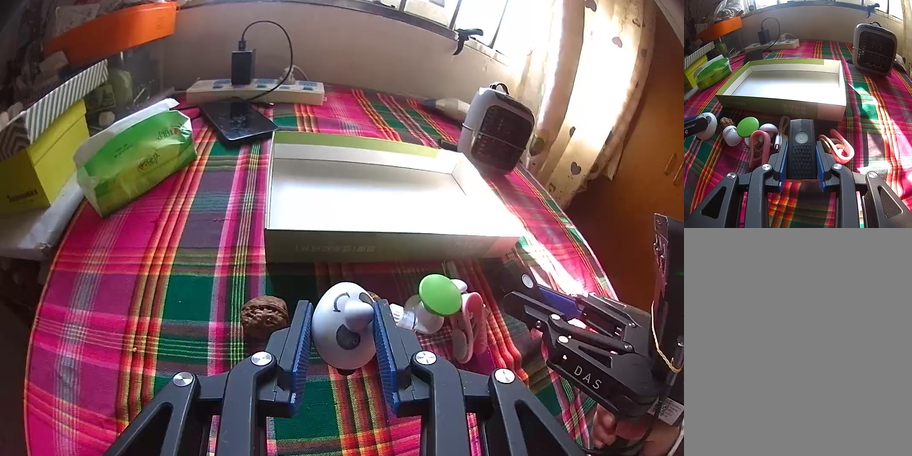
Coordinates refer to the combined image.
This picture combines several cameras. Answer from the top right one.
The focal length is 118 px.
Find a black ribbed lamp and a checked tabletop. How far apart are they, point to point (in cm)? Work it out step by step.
Black ribbed lamp: pixel (802, 149), depth: about 10.4 cm
Checked tabletop: pixel (887, 120), depth: about 16.3 cm
Gap in the image plane: about 15.1 cm
Depth gap = 16.3 - 10.4 = 5.9 cm
Straight-line distance = sqrt(gap in the image plane^2 + depth gap^2) = sqrt(15.1^2 + 5.9^2) = 16.2 cm
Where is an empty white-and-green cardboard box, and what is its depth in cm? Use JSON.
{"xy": [782, 86], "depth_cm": 23.9}
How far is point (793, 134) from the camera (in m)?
0.116
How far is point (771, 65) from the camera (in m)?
0.278
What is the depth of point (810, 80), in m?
0.245
